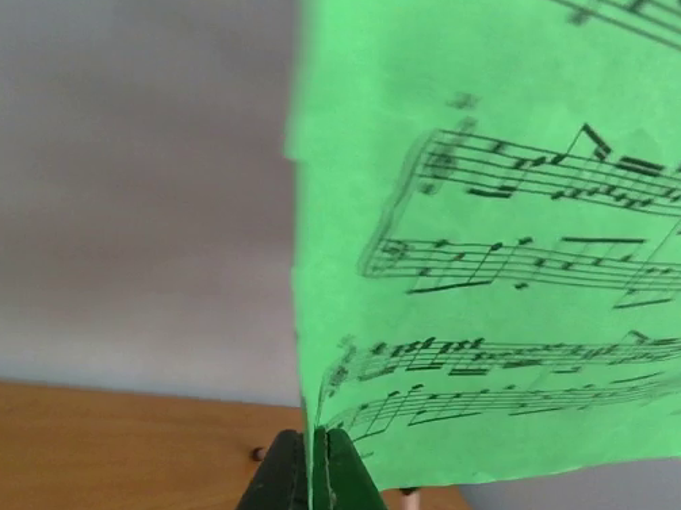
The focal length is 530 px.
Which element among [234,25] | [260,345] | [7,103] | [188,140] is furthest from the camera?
[260,345]

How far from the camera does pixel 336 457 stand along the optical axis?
0.255ft

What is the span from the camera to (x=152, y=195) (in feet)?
1.786

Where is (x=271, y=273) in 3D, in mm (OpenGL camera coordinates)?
(-90, -25, -683)

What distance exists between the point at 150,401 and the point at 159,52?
0.447 meters

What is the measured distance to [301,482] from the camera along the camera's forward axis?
73mm

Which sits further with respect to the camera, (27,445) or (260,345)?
(260,345)

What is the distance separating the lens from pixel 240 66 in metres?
0.513

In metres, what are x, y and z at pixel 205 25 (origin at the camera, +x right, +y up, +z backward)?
(-0.123, 0.209, -0.476)

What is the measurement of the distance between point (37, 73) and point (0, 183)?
4.32 inches

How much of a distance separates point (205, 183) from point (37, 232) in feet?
0.577

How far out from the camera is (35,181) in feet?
1.584

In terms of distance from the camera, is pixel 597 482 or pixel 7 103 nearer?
pixel 7 103

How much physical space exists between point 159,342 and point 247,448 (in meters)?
0.197

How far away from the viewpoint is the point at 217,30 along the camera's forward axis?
0.483 metres

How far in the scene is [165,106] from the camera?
50.1 centimetres

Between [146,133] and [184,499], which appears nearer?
[146,133]

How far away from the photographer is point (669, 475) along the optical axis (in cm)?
79.2

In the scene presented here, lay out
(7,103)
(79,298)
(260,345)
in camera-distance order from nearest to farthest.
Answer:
1. (7,103)
2. (79,298)
3. (260,345)

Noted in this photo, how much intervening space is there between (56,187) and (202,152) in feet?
0.481

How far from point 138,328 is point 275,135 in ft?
0.943

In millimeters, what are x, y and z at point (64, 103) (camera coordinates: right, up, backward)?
(-247, 136, -458)

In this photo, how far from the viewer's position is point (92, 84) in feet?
1.511
